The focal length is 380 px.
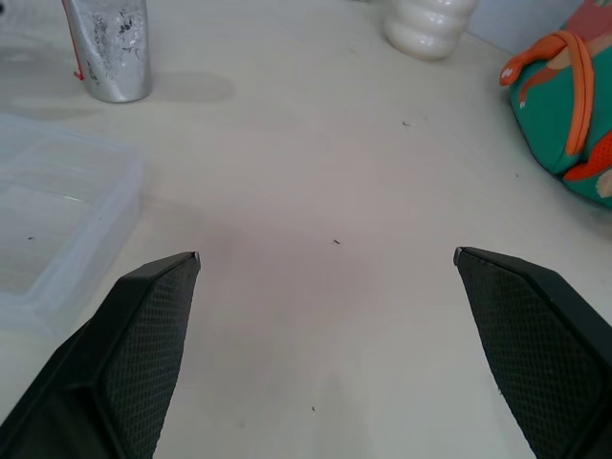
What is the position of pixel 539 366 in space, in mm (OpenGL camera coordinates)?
(44, -26, -69)

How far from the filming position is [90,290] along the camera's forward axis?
0.620 ft

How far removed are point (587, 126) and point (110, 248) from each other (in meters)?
0.384

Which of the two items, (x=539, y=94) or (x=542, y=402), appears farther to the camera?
(x=539, y=94)

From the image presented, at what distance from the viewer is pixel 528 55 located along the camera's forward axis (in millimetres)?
425

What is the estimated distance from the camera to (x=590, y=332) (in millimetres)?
61

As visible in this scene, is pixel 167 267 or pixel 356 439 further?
pixel 356 439

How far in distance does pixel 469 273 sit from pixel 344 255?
147 mm

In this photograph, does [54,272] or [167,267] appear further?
[54,272]

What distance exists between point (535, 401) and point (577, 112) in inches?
13.89

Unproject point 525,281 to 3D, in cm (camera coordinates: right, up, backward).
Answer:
(4.4, -1.1, -7.4)

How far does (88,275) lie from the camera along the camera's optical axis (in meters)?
0.190

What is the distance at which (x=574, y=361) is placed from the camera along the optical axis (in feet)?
0.199

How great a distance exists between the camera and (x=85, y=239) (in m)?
0.173

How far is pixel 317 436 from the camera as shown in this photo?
168 millimetres

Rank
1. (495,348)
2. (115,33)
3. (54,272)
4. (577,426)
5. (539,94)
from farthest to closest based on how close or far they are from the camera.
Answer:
(539,94), (115,33), (54,272), (495,348), (577,426)

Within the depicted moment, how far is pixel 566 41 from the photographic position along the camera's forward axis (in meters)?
0.379

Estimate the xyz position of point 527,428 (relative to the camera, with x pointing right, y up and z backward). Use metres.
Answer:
(0.044, -0.040, -0.072)

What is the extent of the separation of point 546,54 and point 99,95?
43.6cm

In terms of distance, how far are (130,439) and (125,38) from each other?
0.923 ft

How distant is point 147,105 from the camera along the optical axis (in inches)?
12.26

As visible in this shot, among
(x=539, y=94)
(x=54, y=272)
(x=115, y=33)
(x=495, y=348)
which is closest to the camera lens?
(x=495, y=348)

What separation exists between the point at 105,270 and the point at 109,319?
0.153m
